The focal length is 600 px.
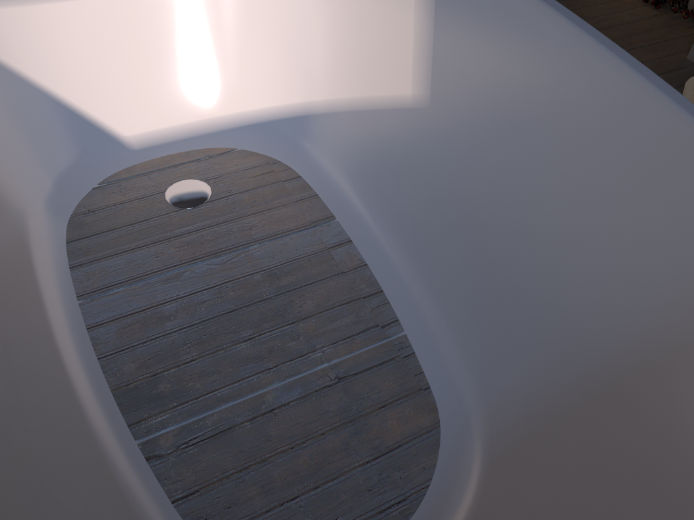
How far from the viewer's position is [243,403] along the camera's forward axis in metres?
1.20

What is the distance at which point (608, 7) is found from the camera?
8.40 ft

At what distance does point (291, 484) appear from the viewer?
109 centimetres

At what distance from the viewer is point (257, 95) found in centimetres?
176

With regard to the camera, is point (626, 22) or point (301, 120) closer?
point (301, 120)

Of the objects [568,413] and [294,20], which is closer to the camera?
[568,413]

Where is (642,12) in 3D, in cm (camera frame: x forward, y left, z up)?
(254, -125, 105)

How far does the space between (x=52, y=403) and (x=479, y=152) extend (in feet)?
3.03

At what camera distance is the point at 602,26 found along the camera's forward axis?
2434 mm

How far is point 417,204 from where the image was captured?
4.57ft

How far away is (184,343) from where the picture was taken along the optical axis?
129 cm

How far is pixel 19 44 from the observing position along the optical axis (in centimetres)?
151

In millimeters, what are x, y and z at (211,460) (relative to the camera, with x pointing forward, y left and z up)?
(1117, 251, -373)

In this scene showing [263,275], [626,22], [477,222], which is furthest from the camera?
[626,22]

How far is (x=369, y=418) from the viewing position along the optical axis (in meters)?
1.19

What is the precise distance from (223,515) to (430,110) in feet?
2.99

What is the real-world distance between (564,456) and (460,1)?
2.83 feet

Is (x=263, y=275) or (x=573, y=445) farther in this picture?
(x=263, y=275)

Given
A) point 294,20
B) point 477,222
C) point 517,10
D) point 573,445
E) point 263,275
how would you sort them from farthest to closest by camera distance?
1. point 294,20
2. point 263,275
3. point 477,222
4. point 517,10
5. point 573,445

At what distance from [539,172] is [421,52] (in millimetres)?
438

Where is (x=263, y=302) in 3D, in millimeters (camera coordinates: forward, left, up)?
(1378, 192, -99)

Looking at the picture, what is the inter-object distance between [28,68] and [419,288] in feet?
3.72

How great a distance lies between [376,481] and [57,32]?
137cm
